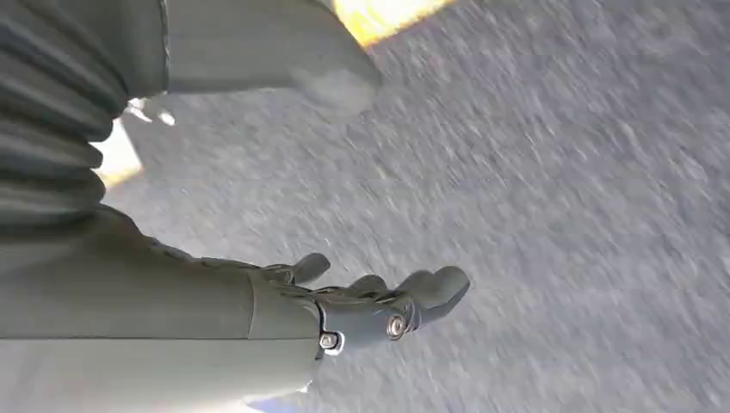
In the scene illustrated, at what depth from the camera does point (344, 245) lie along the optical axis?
98.0cm

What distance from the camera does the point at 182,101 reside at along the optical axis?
1.162 m

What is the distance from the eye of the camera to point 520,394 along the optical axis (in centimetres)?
83.2

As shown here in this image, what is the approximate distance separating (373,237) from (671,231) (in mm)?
569

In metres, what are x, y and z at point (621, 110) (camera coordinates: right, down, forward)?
(0.373, -0.144, 0.537)

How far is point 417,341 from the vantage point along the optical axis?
0.960 metres

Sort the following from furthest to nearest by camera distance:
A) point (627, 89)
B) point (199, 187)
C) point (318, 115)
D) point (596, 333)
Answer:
point (199, 187) > point (318, 115) > point (596, 333) > point (627, 89)

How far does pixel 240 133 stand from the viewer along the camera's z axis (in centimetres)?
105.7

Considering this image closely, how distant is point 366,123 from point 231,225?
0.694 meters

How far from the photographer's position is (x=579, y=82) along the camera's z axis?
55.2 cm

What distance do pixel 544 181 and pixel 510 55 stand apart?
0.707 ft

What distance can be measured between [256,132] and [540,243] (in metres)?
0.750

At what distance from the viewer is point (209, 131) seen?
44.75 inches

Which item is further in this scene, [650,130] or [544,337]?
[544,337]

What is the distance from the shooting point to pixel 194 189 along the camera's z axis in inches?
52.12

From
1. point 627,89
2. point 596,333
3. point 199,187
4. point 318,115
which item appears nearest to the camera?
point 627,89

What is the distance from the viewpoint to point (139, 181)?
1567 mm

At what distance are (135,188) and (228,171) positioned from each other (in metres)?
0.734

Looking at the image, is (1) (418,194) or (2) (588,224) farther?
(1) (418,194)

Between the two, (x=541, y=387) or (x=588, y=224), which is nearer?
(x=588, y=224)

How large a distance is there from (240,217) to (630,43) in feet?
3.533

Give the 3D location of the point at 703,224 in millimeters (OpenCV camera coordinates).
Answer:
(488, 23, 532)

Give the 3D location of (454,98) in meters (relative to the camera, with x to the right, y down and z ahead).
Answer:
(0.160, -0.200, 0.670)
